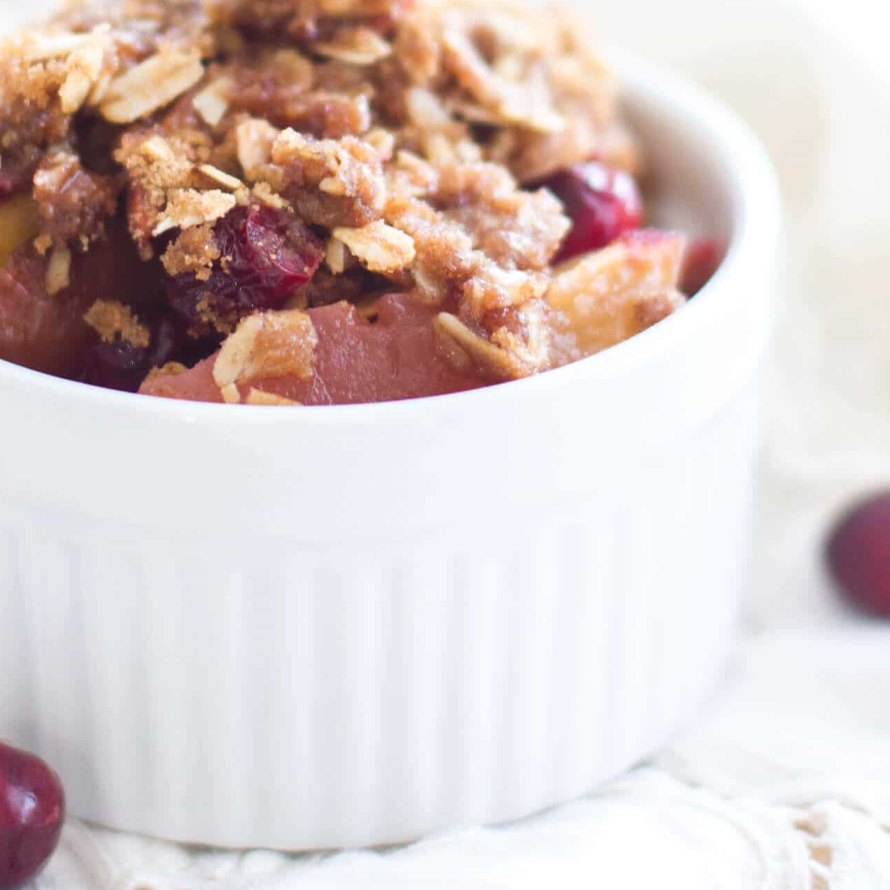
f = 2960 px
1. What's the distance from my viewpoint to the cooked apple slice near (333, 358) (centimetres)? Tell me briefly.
Depth: 27.8 centimeters.
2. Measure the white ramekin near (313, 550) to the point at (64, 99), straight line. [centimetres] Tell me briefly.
Close to 5.0 centimeters.
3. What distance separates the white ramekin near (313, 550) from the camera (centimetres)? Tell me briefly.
I'd say 27.8 centimeters.
